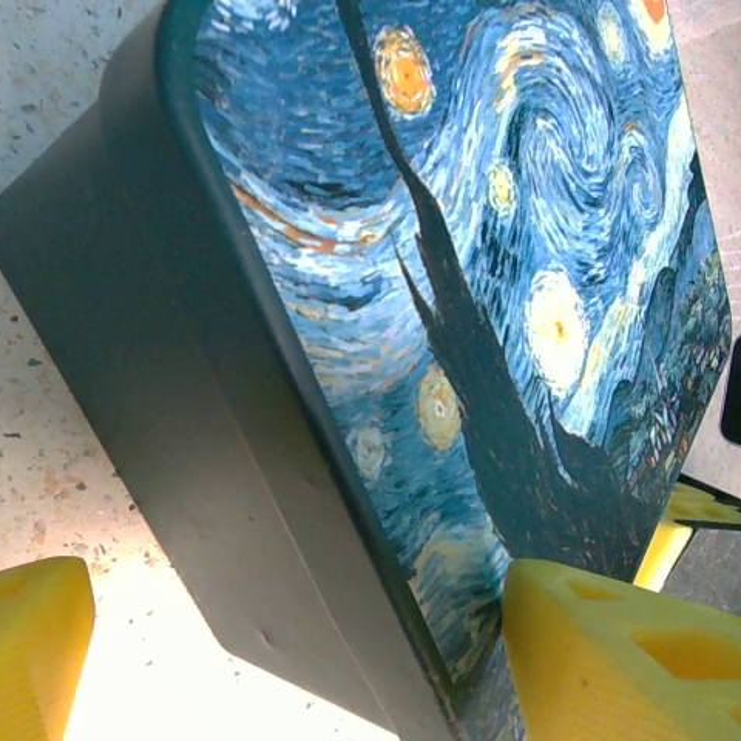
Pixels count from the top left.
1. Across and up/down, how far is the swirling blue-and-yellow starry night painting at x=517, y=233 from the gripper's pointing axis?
right 3.8cm and up 4.7cm
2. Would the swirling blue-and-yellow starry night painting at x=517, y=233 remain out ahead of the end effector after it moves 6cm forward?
no
